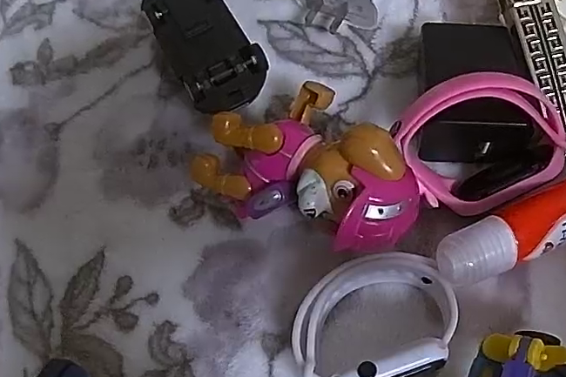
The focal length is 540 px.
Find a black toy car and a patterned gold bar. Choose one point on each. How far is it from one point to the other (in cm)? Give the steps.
Black toy car: at (204, 42), depth ≈ 21.5 cm
Patterned gold bar: at (546, 63), depth ≈ 19.1 cm
Offset in the image plane ≈ 13.8 cm
Depth offset = 21.5 - 19.1 = 2.4 cm
Distance = √(offset in the image plane² + depth offset²) = √(13.8² + 2.4²) = 14.0 cm
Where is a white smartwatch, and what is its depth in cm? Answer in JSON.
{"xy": [373, 330], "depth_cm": 18.9}
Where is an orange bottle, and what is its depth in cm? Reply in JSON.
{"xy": [529, 233], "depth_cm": 16.7}
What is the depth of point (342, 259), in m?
0.199
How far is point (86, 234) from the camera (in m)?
0.212
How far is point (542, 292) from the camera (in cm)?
18.7
